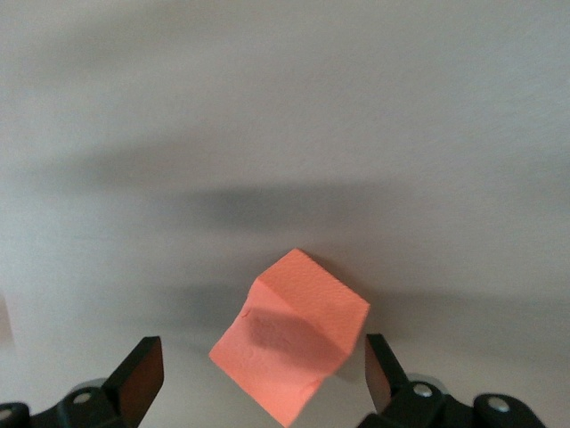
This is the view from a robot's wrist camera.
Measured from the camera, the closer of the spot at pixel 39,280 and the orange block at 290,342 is the orange block at 290,342.
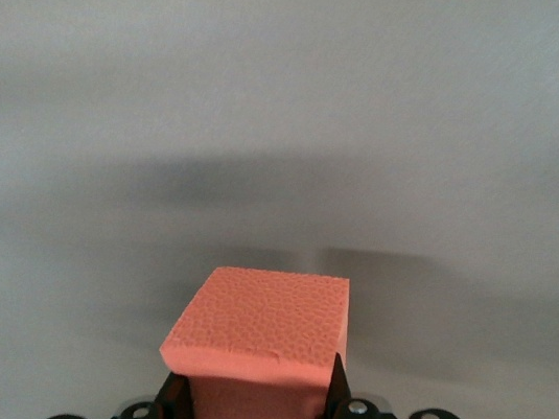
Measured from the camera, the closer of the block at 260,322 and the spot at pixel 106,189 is the block at 260,322.
